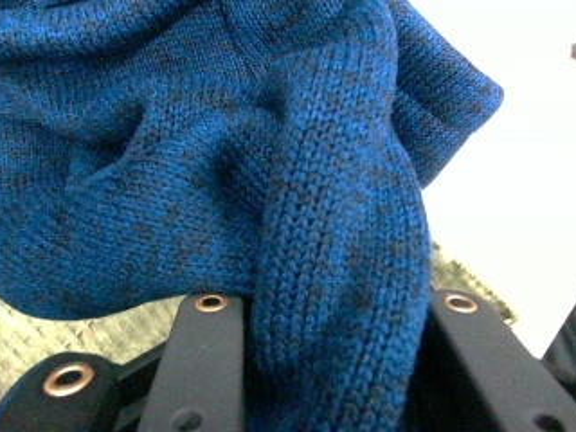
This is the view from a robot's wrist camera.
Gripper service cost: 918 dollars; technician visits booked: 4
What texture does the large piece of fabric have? Ribbed, knitted stitches
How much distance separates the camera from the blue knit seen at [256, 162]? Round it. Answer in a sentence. The z-distance from the camera to the blue knit seen at [256, 162] is 8 centimetres.
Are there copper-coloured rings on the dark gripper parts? Yes, there are.
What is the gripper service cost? 918 dollars
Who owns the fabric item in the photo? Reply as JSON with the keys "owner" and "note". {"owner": null, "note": "The photo can't show who owns it."}
